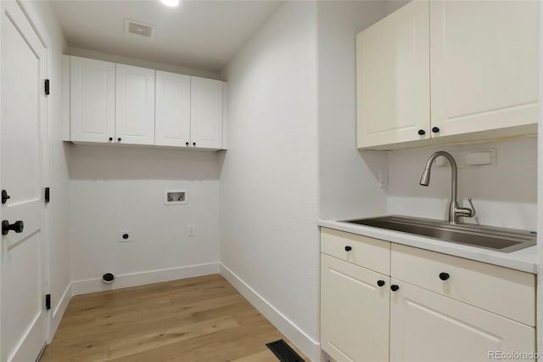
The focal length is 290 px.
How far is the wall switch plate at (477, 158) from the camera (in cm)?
155.0
